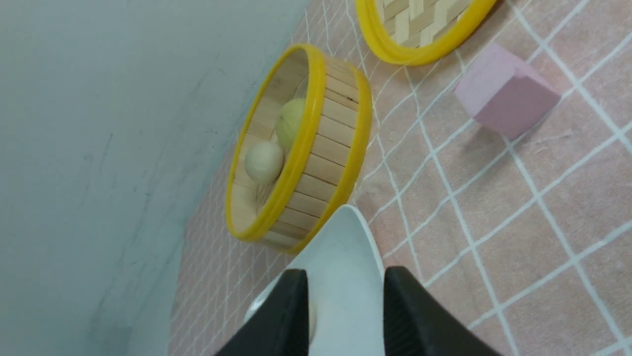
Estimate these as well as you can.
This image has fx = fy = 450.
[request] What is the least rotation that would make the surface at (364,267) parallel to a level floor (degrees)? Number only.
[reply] 5
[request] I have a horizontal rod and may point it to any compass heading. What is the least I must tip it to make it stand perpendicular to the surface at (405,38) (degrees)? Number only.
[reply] 85
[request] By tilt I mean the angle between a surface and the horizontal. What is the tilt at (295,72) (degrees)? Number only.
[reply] 77
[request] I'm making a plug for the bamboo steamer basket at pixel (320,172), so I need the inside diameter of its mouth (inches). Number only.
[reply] 8.4
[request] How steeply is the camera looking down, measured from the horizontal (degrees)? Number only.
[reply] 23
